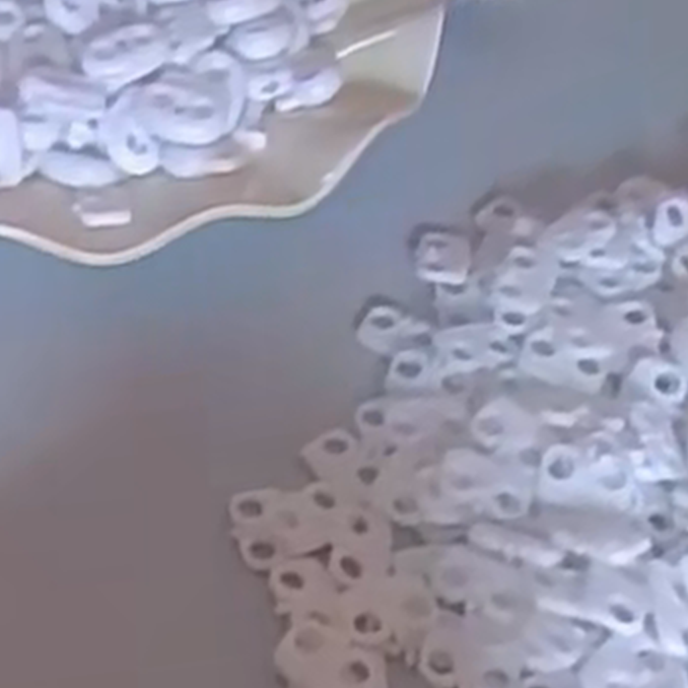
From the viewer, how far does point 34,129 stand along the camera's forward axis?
0.349 m

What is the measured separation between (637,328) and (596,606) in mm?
72

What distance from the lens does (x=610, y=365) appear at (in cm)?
33.5

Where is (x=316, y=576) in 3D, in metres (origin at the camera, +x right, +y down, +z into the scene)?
(-0.006, 0.044, 0.303)

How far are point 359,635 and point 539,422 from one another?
0.060 meters

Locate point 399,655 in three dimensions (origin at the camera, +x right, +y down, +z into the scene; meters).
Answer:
(0.010, 0.057, 0.292)

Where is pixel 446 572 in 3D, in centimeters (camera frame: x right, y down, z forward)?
(1.9, 4.3, 30.0)

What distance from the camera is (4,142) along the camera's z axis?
34.2 centimetres

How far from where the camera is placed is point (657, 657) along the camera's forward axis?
0.956 ft

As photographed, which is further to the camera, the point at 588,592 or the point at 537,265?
the point at 537,265

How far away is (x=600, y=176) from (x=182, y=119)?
10.5 cm

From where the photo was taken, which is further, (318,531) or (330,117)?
(330,117)

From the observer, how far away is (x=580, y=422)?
0.321 metres

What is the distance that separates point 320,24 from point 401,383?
0.356 feet

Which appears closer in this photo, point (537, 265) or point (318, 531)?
point (318, 531)

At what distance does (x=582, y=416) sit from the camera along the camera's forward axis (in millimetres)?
322

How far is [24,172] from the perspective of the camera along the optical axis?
1.149 feet

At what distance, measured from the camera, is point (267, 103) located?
37.1 cm

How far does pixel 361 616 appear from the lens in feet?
0.971

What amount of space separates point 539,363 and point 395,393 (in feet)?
0.103

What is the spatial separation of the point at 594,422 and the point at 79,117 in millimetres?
136
